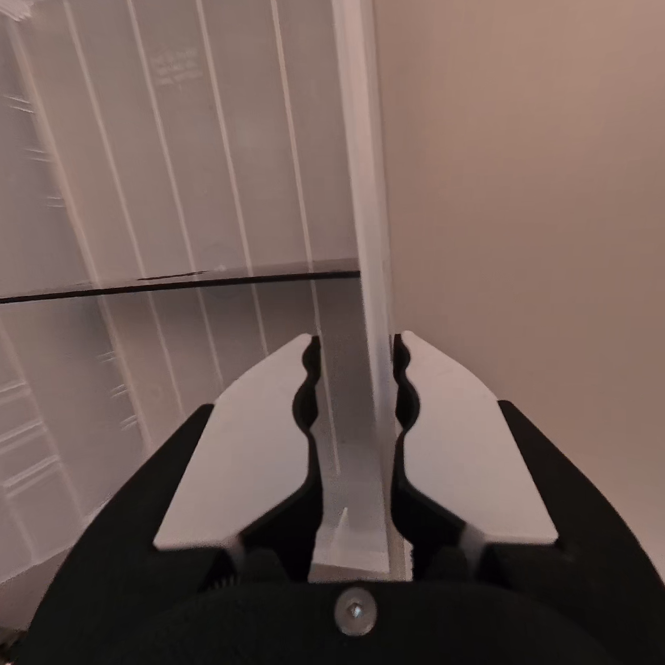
Checking: how far is the surface at <117, 158> from my camera right now?
[A] 0.212 m
[B] 0.138 m
[C] 0.090 m
[D] 0.059 m
[A]
How far is the surface at <197, 95> from me, looking through this camera?
[A] 0.189 m
[B] 0.098 m
[C] 0.364 m
[D] 0.051 m
[A]
Okay, how far behind the surface at <611, 42> does the surface at <363, 551> sit?
[A] 0.095 m
[B] 0.209 m
[C] 0.043 m
[A]
Tell me the distance between the camera and the surface at <313, 314>.
[A] 0.200 m
[B] 0.394 m
[A]
Between the surface at <312, 347> and the surface at <39, 618>, what's the distance?
[A] 0.087 m
[B] 0.152 m
[C] 0.265 m
[A]
The surface at <312, 347> farther than the surface at <39, 618> by?
[A] 0.070 m
[B] 0.034 m
[C] 0.286 m
[D] 0.141 m
[A]
Distance, the surface at <197, 95> to the surface at <117, 158>?
[A] 0.059 m
[B] 0.028 m
[A]
